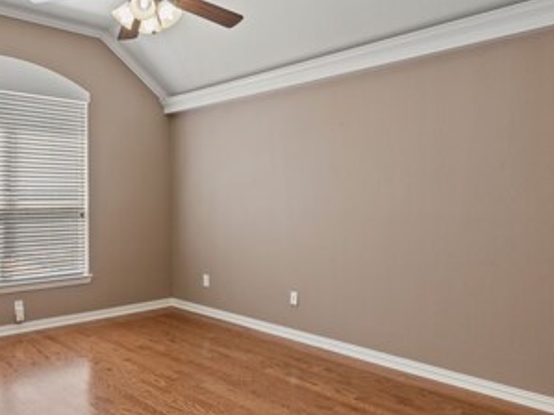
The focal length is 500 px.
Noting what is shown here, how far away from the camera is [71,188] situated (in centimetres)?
472

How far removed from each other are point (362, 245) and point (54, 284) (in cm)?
288

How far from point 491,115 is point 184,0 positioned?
2.23 metres

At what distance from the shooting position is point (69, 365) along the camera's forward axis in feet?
11.7

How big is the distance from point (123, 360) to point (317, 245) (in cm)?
195

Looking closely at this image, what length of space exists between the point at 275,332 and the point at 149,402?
6.44 ft

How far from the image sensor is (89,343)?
415 centimetres

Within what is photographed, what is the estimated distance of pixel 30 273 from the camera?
172 inches

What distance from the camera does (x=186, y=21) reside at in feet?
14.6

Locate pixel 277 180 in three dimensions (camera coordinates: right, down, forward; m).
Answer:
(-0.04, -0.26, 4.85)

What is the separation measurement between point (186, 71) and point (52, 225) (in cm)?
212

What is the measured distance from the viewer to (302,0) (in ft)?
12.8

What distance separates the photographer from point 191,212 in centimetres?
556

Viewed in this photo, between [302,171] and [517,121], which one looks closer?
[517,121]

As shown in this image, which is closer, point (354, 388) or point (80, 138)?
point (354, 388)

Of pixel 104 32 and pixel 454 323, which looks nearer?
pixel 454 323

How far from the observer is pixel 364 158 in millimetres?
4307

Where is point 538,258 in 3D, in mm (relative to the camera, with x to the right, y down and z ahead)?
(1570, 320, 3566)

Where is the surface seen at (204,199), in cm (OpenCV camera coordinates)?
(-83, -9, 544)

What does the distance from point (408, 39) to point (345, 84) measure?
646mm

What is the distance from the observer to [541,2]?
3.41 metres
